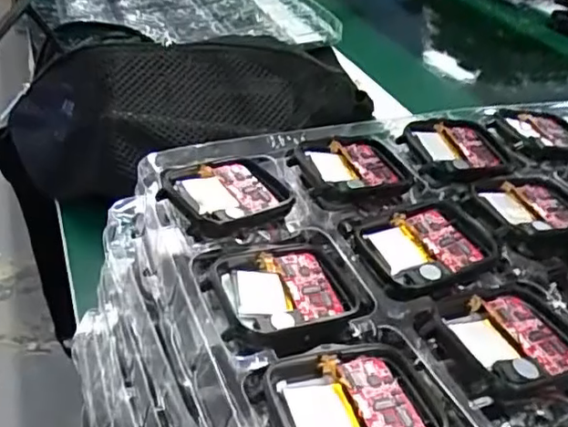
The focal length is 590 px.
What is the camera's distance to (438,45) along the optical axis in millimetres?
1152

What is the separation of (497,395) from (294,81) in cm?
31.9

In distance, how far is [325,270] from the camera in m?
0.208

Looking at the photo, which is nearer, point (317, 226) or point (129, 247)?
point (317, 226)

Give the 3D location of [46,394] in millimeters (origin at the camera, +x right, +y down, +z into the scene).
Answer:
(-434, 330, 1078)

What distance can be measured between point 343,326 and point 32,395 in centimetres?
105.5

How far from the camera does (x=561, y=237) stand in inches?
8.82

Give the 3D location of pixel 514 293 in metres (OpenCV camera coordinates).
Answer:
(0.078, 0.027, 0.203)

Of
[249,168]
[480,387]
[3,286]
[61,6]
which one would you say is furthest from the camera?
[3,286]

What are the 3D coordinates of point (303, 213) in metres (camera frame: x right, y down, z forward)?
(0.007, 0.000, 0.232)

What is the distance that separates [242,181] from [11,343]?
1.093m

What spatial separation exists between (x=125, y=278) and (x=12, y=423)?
0.932 metres

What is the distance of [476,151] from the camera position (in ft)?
0.891

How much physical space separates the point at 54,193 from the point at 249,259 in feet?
0.854

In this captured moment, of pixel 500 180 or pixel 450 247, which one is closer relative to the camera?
pixel 450 247

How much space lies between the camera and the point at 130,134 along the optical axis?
1.274 feet

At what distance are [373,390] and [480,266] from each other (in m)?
0.065

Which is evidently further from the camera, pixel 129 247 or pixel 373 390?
pixel 129 247

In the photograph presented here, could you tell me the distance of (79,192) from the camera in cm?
39.5

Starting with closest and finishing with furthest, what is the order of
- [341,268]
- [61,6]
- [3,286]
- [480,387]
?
[480,387] < [341,268] < [61,6] < [3,286]

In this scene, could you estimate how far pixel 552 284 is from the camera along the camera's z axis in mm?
210

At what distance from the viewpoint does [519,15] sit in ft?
3.080

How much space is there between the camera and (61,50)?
0.398 meters
